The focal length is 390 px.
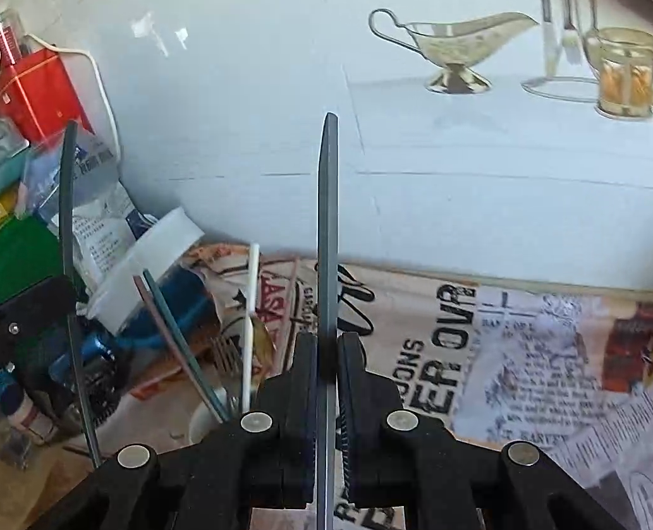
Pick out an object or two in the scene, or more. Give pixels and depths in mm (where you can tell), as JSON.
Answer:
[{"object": "grey chopstick", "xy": [328, 223], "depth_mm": 133}, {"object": "cup", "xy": [205, 423]}]

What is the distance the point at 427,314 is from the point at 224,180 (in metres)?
0.293

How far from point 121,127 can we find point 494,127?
471 millimetres

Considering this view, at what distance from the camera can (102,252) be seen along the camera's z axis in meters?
0.403

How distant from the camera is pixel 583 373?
12.78 inches

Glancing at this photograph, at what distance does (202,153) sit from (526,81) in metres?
0.365

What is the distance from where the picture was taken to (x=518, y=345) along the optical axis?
1.230ft

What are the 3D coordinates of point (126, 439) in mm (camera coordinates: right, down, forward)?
(-243, 217, 399)

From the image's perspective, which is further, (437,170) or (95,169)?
(95,169)

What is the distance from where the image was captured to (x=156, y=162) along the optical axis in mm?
491

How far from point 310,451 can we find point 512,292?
34.3 cm

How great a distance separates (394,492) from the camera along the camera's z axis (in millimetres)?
67

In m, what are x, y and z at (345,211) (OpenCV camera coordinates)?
(0.021, -0.058, 0.423)

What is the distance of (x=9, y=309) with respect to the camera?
0.121m

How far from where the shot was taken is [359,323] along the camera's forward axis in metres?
0.457

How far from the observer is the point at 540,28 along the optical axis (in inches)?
8.48

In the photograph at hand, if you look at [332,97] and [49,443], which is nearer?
[332,97]

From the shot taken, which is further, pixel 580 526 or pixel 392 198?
pixel 392 198
